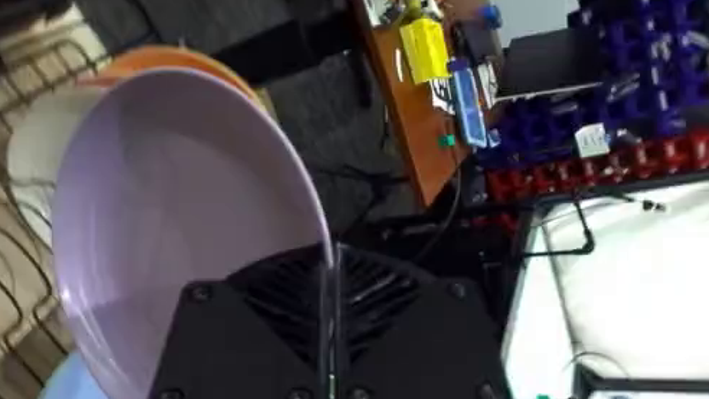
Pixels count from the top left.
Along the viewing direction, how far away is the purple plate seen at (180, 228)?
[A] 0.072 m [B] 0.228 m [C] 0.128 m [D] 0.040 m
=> B
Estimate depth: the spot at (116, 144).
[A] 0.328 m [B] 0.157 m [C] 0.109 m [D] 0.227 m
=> D
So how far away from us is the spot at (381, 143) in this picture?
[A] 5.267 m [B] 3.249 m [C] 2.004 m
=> B
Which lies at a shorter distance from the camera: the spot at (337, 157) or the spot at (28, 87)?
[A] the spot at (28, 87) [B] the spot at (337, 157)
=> A
